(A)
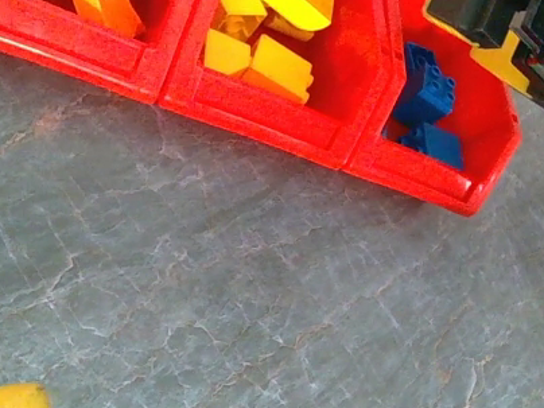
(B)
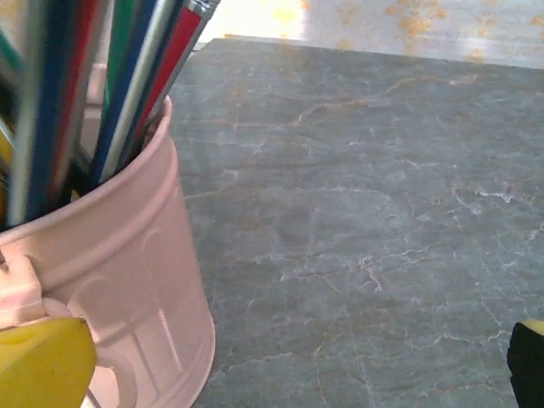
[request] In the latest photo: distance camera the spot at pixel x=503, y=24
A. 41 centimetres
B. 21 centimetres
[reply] A. 41 centimetres
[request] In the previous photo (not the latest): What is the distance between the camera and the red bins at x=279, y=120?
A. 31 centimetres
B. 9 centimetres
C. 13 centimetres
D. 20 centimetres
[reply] A. 31 centimetres
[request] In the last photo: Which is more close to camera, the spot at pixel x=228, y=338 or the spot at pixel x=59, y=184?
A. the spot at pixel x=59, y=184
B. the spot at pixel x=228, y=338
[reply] A. the spot at pixel x=59, y=184
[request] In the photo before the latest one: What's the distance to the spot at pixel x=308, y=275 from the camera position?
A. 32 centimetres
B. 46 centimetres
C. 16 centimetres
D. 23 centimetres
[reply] A. 32 centimetres
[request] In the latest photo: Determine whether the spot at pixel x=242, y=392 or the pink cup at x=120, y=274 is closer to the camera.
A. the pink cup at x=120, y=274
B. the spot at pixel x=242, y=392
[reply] A. the pink cup at x=120, y=274
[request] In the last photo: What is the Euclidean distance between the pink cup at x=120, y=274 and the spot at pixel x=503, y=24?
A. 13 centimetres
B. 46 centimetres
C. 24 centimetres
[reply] B. 46 centimetres
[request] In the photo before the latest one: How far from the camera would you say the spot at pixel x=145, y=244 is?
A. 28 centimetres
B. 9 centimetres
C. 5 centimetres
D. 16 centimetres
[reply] A. 28 centimetres
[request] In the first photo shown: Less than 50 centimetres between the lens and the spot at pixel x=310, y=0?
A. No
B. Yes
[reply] B. Yes
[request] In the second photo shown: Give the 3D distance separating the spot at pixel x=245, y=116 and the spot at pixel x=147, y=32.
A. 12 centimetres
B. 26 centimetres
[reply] B. 26 centimetres
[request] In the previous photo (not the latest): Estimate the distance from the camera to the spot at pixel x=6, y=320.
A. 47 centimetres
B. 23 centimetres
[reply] B. 23 centimetres
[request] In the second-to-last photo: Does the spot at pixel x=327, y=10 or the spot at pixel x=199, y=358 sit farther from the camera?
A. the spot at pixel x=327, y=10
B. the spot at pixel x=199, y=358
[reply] A. the spot at pixel x=327, y=10
